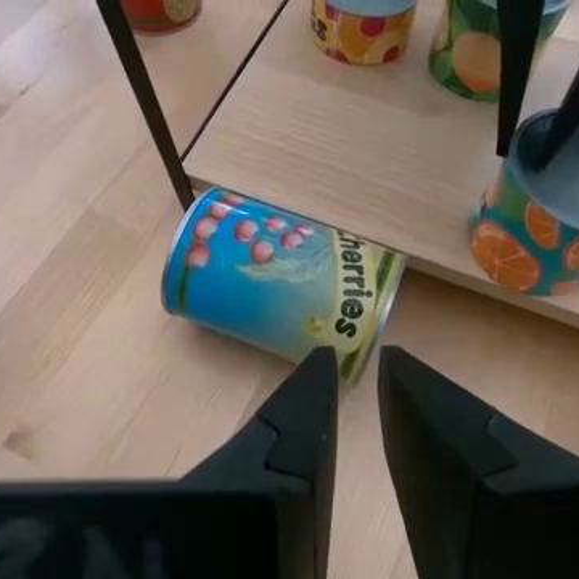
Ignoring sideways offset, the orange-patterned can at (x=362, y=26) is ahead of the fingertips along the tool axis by 0.229 m.
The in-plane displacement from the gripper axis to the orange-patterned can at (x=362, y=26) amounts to 0.016 m right and 0.091 m up.
